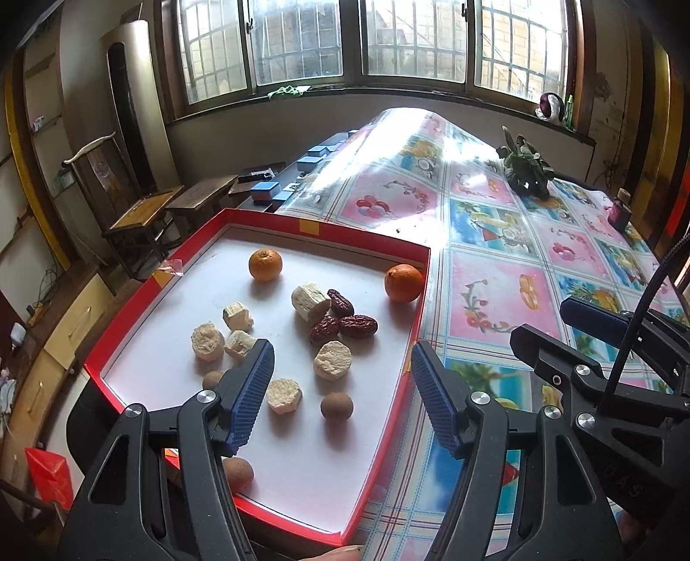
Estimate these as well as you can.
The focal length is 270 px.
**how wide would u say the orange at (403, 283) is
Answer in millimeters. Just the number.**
34

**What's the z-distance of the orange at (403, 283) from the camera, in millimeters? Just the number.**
221

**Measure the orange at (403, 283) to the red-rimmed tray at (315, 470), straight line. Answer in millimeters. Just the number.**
161

